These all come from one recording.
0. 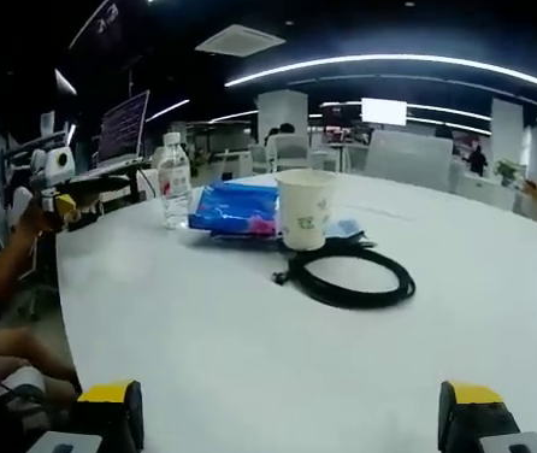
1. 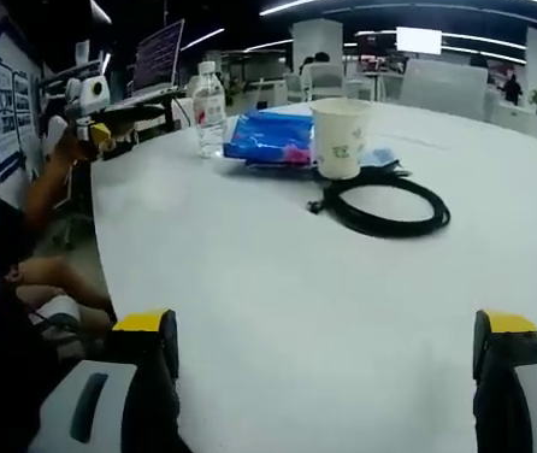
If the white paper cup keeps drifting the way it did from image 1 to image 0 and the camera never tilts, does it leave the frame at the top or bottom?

bottom

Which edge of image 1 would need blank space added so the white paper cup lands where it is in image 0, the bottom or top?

top

